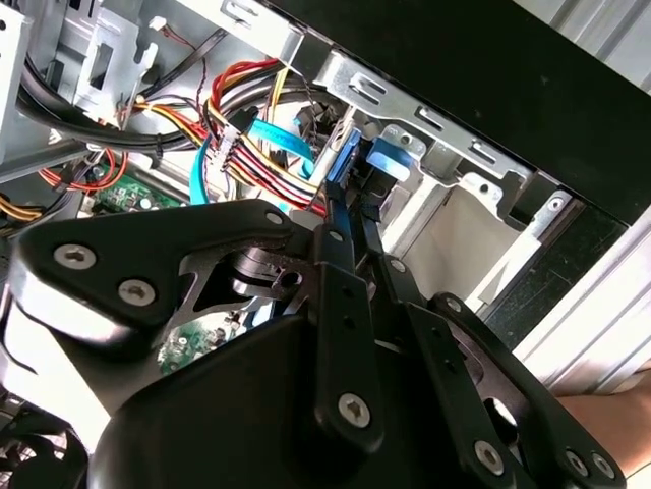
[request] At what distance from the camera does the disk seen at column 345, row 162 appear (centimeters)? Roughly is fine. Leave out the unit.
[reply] 16
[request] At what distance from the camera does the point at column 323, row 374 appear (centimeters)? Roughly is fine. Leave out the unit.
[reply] 7
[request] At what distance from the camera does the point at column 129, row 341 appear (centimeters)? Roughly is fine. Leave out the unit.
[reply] 7
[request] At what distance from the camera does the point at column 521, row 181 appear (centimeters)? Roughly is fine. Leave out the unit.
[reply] 14
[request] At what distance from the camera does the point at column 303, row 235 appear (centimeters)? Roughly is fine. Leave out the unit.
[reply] 12
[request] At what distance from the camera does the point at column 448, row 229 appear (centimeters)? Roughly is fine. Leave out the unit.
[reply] 27
